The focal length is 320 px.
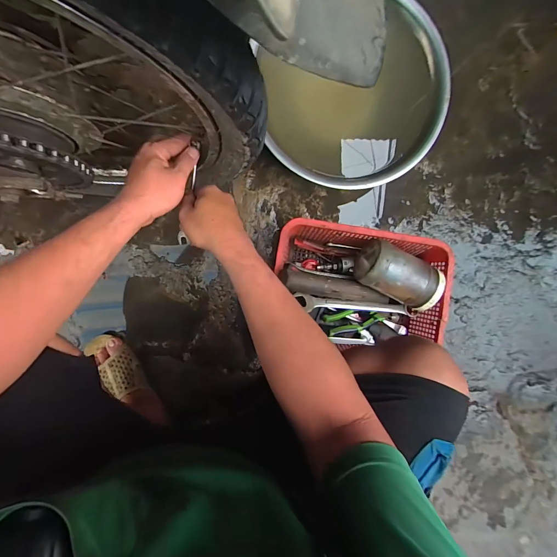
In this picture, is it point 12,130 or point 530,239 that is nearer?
point 12,130

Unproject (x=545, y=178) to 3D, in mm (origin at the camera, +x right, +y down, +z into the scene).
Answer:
(635, -237, 767)

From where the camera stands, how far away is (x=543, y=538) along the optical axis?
2.541 ft

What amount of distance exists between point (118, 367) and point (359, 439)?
50.8 centimetres

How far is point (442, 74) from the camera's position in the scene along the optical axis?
1.919 ft

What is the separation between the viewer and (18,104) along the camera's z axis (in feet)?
1.026

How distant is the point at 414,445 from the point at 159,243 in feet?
1.868

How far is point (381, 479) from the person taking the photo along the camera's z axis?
253mm

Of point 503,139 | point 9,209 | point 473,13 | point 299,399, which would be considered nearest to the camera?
point 299,399

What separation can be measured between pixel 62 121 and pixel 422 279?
1.889 feet

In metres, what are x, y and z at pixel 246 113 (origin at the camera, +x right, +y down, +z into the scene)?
(-0.031, -0.161, 0.314)

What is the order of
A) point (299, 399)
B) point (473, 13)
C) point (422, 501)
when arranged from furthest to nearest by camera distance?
1. point (473, 13)
2. point (299, 399)
3. point (422, 501)

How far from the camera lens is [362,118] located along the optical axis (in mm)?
666

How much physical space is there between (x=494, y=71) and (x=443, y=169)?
250 mm

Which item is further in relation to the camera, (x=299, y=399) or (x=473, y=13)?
(x=473, y=13)

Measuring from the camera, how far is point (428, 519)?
0.241 meters

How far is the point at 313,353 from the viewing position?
333mm

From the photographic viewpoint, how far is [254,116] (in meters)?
0.326

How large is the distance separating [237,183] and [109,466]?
526 mm

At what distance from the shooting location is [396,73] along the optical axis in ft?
2.004

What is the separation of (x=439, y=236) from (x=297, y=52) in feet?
2.053

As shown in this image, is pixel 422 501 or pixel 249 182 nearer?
pixel 422 501

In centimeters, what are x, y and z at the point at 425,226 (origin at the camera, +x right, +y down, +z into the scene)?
(32.7, -11.5, 71.5)
